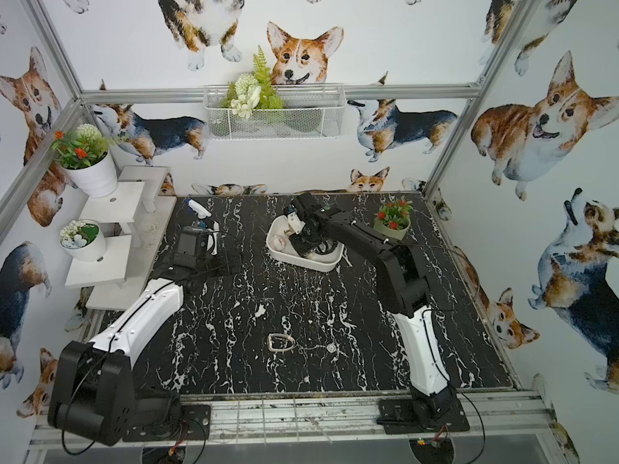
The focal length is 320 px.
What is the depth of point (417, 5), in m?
0.798
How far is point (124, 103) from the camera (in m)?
0.982
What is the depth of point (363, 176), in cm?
123.5
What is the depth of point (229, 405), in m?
0.787
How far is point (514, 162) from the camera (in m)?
0.866
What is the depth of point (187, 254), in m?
0.666
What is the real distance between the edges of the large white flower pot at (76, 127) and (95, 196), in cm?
19.3
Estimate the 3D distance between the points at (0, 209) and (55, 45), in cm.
46.5
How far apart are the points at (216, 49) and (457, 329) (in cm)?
103.7
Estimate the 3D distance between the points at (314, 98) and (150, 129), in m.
0.540
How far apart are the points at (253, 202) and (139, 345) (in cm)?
80.4
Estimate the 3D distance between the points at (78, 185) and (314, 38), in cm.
77.3
